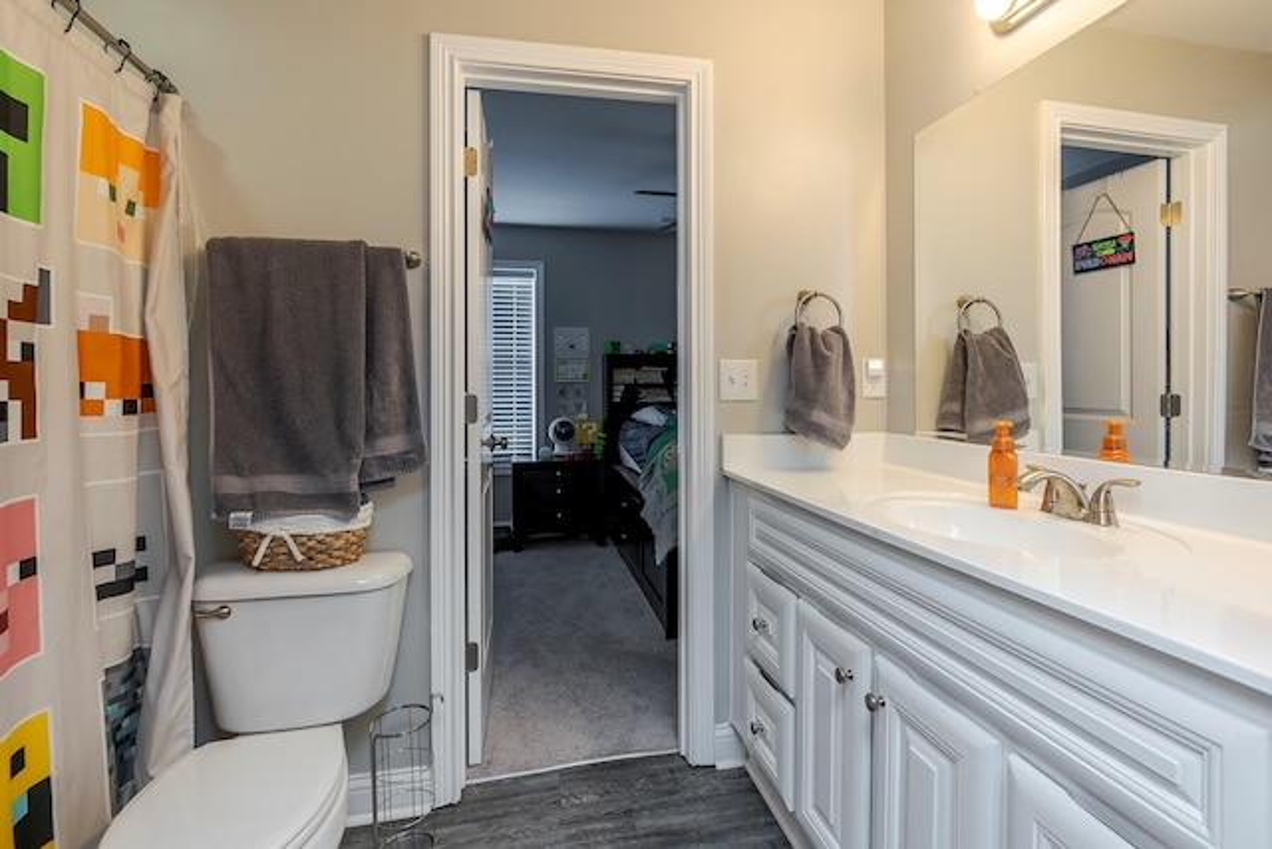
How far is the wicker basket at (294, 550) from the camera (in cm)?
146.4
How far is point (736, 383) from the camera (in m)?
1.857
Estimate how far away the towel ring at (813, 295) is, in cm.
188.5
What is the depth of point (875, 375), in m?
1.980
